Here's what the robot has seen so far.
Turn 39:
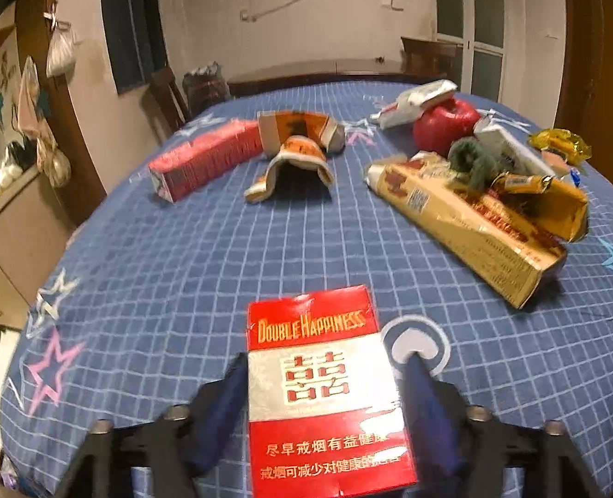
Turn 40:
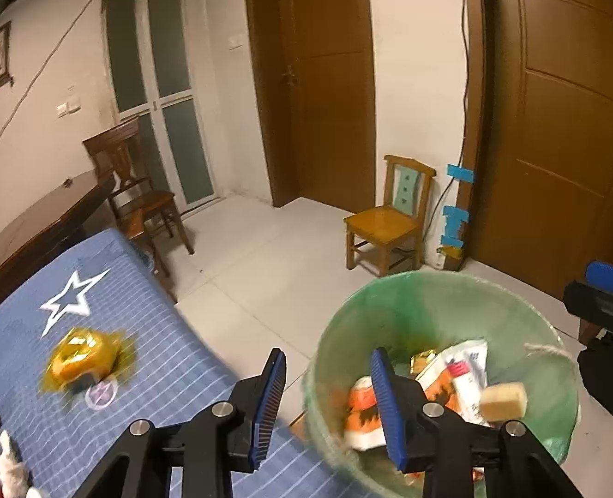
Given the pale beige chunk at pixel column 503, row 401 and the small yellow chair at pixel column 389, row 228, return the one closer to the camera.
The pale beige chunk sits closer.
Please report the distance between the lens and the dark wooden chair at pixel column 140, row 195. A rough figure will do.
Depth: 172 cm.
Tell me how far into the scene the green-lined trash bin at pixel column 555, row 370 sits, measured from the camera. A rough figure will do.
That's 17 cm.
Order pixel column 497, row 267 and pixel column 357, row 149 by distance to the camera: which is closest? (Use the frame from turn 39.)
Looks like pixel column 497, row 267.
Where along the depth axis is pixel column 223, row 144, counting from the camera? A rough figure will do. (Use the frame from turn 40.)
215 cm, roughly.
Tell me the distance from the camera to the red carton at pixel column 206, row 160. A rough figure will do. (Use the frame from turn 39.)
Its depth is about 27 cm.
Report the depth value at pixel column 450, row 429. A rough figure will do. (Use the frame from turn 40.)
Approximately 6 cm.
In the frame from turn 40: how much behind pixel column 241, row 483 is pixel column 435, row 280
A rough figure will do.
Roughly 15 cm.
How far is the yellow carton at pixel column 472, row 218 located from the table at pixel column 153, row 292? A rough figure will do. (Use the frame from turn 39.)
I'd say 21 cm.
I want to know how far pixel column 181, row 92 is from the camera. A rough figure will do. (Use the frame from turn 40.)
Estimated at 177 cm.
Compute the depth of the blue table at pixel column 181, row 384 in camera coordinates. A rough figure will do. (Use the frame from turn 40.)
18 cm or so.
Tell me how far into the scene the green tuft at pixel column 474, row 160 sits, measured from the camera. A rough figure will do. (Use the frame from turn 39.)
Close to 17 cm.
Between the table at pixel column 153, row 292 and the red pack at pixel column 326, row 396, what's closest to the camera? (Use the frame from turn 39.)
The red pack, it seems.
